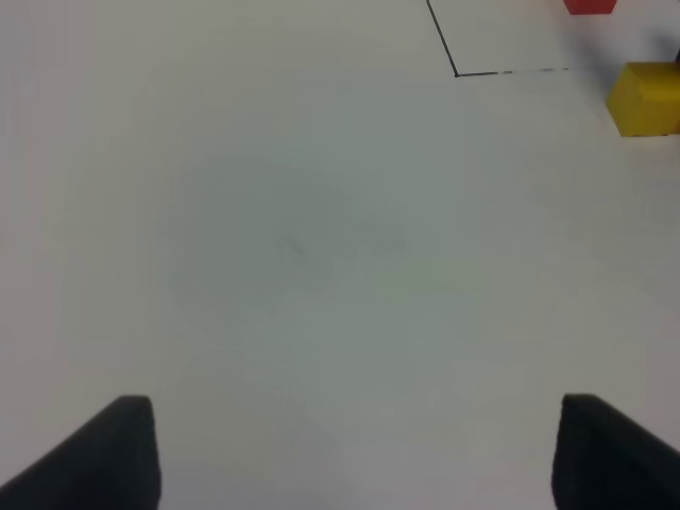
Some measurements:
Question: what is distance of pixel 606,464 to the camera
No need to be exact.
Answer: 10 centimeters

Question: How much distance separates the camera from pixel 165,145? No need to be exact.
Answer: 46 centimeters

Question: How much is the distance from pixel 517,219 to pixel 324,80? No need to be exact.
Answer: 19 centimeters

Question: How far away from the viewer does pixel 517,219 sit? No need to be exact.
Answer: 44 centimeters

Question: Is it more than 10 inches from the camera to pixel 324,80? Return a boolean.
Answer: True

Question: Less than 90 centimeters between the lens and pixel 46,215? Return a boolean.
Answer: True

